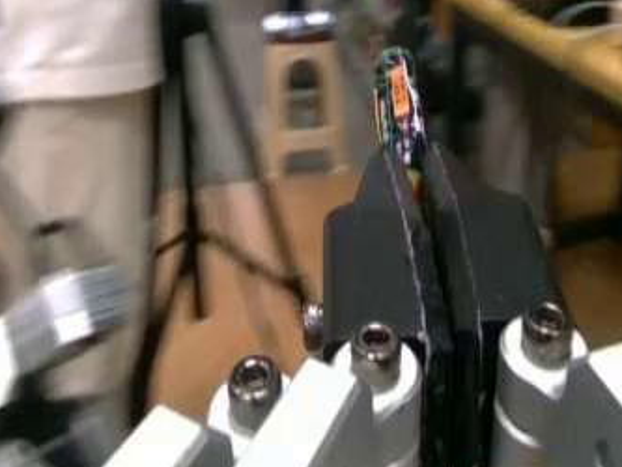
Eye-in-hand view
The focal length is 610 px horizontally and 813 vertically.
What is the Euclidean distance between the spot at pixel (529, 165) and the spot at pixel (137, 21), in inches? 56.7 in
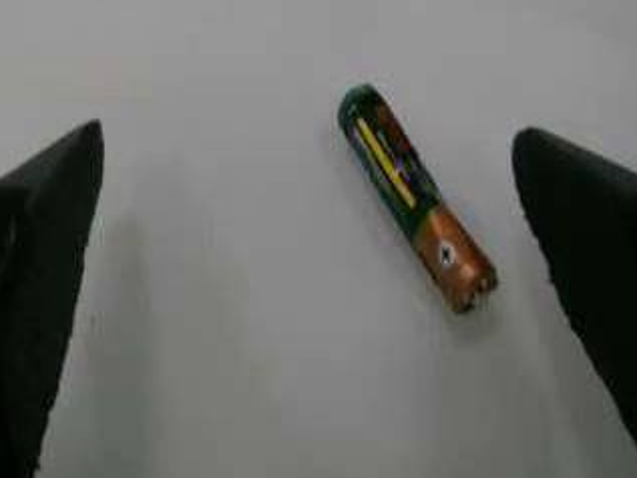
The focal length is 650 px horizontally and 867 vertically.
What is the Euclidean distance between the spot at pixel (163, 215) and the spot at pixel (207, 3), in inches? 2.2 in
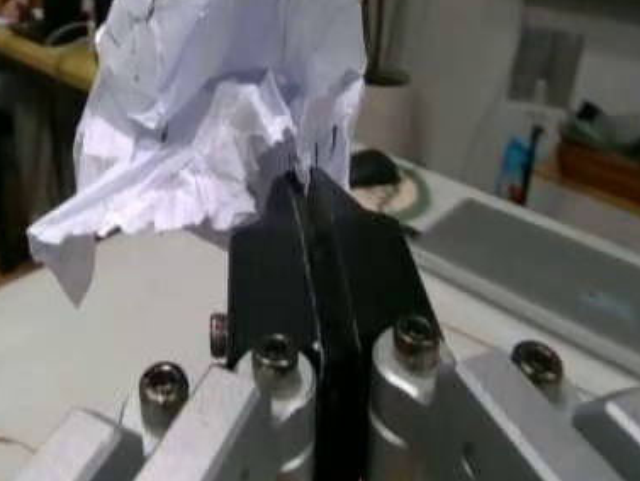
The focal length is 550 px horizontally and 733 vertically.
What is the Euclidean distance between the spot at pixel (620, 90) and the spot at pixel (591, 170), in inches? 14.0 in
